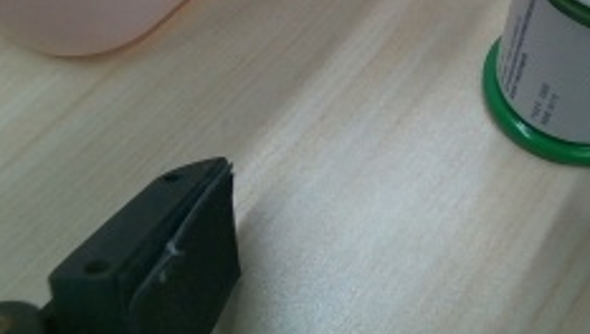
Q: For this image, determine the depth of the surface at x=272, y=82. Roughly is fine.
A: 5 inches
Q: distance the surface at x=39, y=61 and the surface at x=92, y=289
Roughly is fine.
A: 4 inches
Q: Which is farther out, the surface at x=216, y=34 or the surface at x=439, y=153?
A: the surface at x=216, y=34
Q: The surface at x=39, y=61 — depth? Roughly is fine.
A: 5 inches
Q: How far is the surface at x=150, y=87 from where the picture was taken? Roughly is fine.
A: 5 inches
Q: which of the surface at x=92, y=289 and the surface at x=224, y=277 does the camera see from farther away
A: the surface at x=224, y=277
